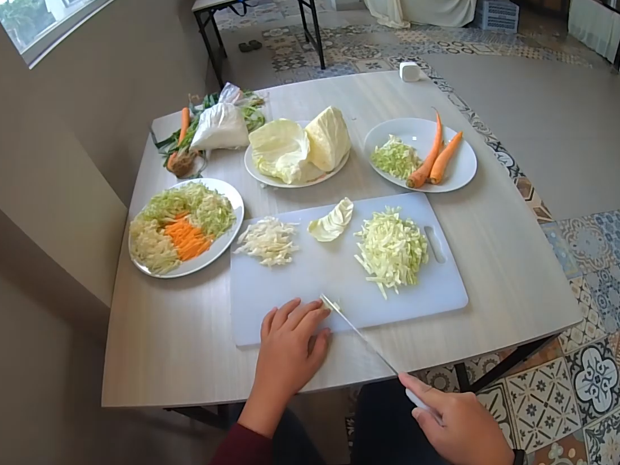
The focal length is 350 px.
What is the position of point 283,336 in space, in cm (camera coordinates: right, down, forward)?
(-3.3, 13.1, 42.2)

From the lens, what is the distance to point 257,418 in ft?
1.220

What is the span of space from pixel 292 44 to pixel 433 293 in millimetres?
3094

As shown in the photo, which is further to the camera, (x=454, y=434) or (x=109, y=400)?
(x=109, y=400)

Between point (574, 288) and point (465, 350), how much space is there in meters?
1.216

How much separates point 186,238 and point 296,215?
193mm

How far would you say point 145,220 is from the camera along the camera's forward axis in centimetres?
57.5

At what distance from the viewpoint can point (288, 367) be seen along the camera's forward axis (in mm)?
392

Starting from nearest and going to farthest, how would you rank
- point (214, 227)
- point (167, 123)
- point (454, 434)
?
1. point (454, 434)
2. point (214, 227)
3. point (167, 123)

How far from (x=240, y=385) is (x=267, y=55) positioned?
299.9 cm

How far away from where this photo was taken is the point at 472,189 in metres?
0.608

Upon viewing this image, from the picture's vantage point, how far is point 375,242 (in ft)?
1.707

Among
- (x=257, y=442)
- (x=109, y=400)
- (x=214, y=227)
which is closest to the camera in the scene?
(x=257, y=442)

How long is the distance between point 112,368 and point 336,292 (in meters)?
0.374

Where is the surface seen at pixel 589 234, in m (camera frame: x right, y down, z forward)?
(1.448, -0.055, 1.352)

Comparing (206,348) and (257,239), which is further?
(257,239)

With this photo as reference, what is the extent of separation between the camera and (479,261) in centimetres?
51.0

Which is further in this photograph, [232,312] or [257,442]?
[232,312]

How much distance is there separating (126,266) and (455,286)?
564mm

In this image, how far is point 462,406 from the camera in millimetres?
293

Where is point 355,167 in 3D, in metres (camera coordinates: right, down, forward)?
(0.090, -0.128, 0.671)

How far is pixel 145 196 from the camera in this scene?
0.694 m

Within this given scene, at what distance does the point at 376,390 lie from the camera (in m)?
0.713
